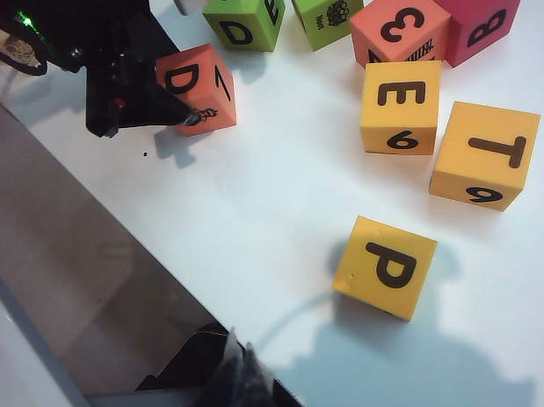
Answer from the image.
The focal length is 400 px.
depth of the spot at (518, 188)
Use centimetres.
By my estimate, the spot at (518, 188) is 23.6 cm from the camera.

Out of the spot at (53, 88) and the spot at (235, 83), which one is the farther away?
Between the spot at (53, 88) and the spot at (235, 83), the object deeper in the scene is the spot at (53, 88).

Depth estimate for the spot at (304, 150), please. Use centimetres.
From the lens, the spot at (304, 150) is about 33.8 cm away.

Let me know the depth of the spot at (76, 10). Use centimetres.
In this image, the depth of the spot at (76, 10) is roughly 25.1 cm.

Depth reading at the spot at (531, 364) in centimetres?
Looking through the camera, the spot at (531, 364) is about 25.0 cm away.

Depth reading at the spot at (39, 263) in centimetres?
The camera is separated from the spot at (39, 263) by 134.3 cm.

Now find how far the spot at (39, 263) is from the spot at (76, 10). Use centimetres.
The Euclidean distance from the spot at (76, 10) to the spot at (39, 263) measures 130.8 cm.

